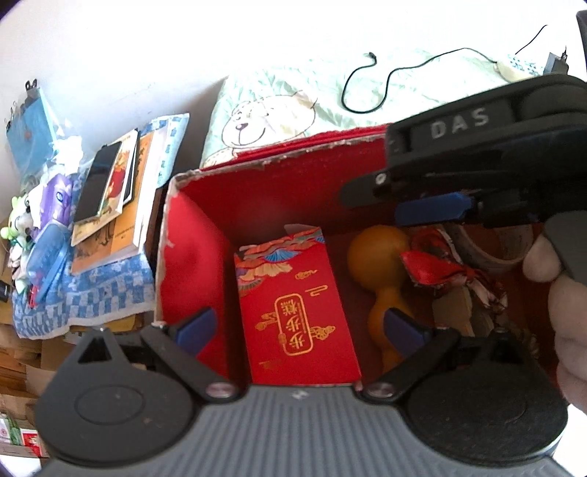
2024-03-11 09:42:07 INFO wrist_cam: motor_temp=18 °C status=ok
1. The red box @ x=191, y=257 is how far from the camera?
around 7.2 inches
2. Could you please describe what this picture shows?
A black gripper is held over an open red box containing a smaller red item with gold designs, an orange-brown gourd-shaped object and other things, with a blue patterned organizer holding a phone to the left.
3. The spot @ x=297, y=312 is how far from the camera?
around 8.0 inches
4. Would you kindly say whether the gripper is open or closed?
It is open.
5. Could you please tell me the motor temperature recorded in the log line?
The recorded motor temperature is 18 °C.
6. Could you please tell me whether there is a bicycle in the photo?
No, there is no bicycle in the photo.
